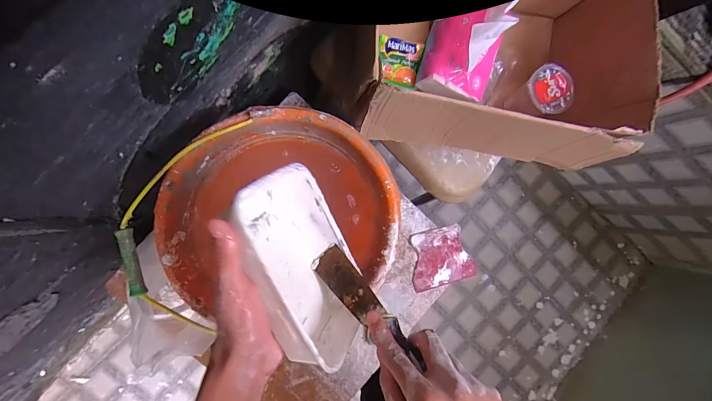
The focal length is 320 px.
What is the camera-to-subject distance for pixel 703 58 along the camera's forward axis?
1.844ft

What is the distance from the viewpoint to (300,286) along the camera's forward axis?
327 mm

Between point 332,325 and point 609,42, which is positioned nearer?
point 332,325

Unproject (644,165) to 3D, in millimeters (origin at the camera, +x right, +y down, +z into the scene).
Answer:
(716, -86, 805)

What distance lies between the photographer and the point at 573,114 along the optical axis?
0.519 meters

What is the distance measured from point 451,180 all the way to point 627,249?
1.050 m

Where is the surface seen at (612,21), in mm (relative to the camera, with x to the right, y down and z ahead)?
(353, -247, 448)

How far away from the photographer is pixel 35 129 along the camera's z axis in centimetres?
24.7

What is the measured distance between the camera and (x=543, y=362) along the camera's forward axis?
1.145 meters

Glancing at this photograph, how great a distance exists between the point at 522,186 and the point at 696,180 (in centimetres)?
41.1

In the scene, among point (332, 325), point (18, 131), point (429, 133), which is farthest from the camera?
point (429, 133)

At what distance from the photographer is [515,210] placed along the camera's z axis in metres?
1.107

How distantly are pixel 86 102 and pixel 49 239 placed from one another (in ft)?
0.681

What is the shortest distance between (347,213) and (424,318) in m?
0.773

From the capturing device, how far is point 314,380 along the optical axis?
1.930 feet

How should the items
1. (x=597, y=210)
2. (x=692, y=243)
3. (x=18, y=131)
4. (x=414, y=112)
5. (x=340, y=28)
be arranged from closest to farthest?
(x=18, y=131)
(x=414, y=112)
(x=340, y=28)
(x=692, y=243)
(x=597, y=210)

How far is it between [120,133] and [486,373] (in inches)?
49.19

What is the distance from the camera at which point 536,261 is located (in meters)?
1.116

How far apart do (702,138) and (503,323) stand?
2.447 ft

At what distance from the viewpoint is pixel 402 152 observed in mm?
547

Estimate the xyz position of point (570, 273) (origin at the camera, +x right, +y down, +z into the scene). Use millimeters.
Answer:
(751, 255, 1140)

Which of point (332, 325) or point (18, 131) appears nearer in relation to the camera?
point (18, 131)

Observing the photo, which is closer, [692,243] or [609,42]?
[609,42]
